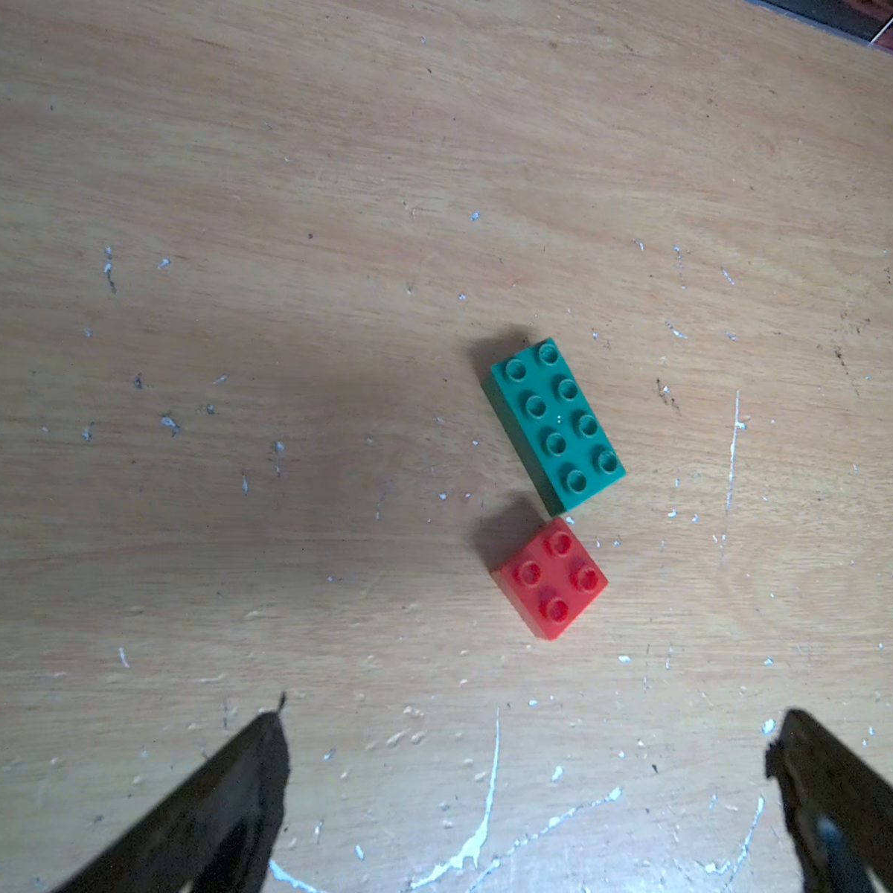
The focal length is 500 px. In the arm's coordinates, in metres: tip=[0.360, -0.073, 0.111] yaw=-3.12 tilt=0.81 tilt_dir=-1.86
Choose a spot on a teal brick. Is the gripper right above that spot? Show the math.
Teal brick: pixel (557, 424)
Where the gripper would land: (435, 673)
Error right in the picture: about 0.044 m
Error up in the picture: about 0.091 m
Picture right, in the arm's axes = (cos(yaw), sin(yaw)) = (cos(-3.12), sin(-3.12)) = (-1.000, -0.022)
Picture up, in the arm's axes = (-sin(yaw), cos(yaw)) = (0.022, -1.000)
Move = error right * picture right + error up * picture up = 0.044 * (-1.000, -0.022) + 0.091 * (0.022, -1.000) = (-0.042, -0.092) m
New position = tip + move = (0.360, -0.073) + (-0.042, -0.092) = (0.318, -0.165) m
Length of the move = sqrt((-0.042)^2 + (-0.092)^2) = 0.101 m
Lined up (within 0.02 m)? 0.101 >= 0.02, so no
